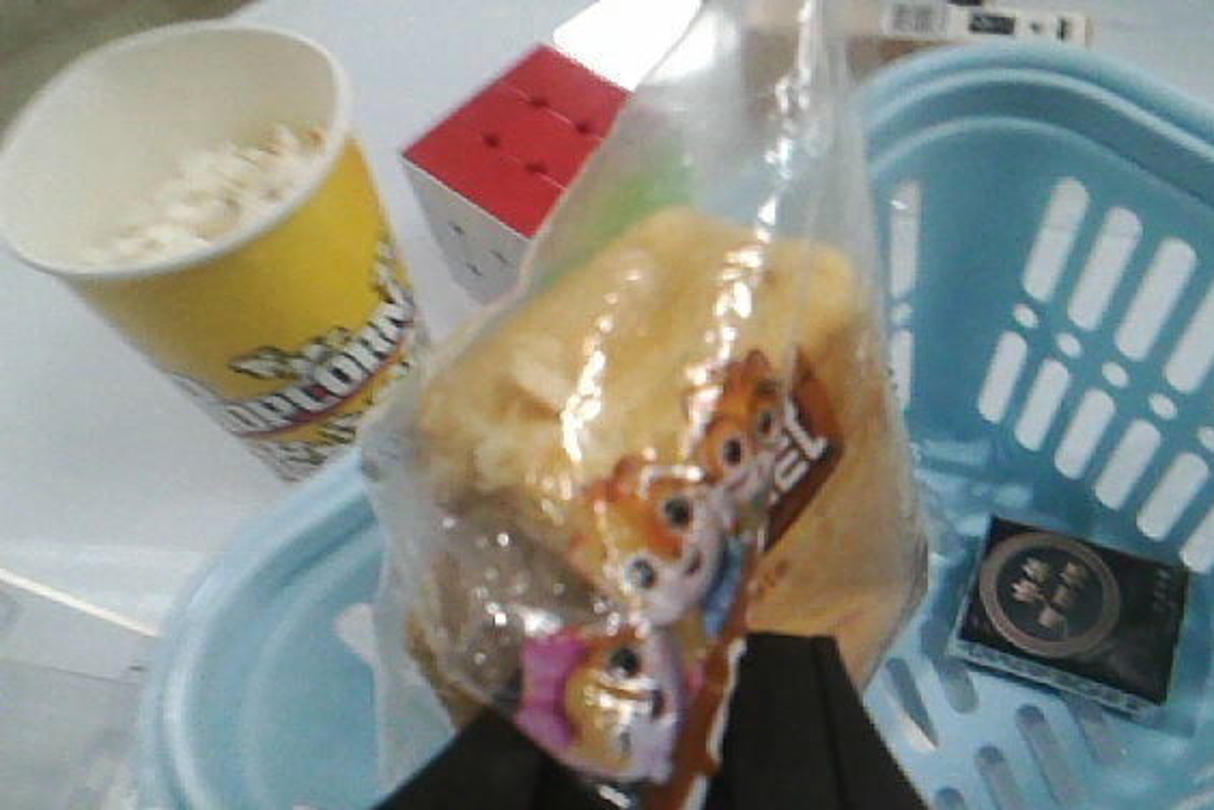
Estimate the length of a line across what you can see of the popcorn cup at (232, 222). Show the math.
Actual size ≈ 11.2 cm
Endpoints: (132, 342), (348, 85)
Size in the image = sqrt((348 - 132)^2 + (342 - 85)^2) = 336 px
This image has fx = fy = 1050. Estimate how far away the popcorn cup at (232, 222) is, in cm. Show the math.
Depth = focal length * actual size / size in the image = 1050 * 11.2 / 336 = 35.0 cm
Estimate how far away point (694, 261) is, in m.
0.112
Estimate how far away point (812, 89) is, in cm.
12.4
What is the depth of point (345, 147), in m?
0.347
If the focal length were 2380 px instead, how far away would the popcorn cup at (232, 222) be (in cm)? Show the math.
Depth = focal length * actual size / size in the image = 2380 * 11.2 / 336 = 79.3 cm
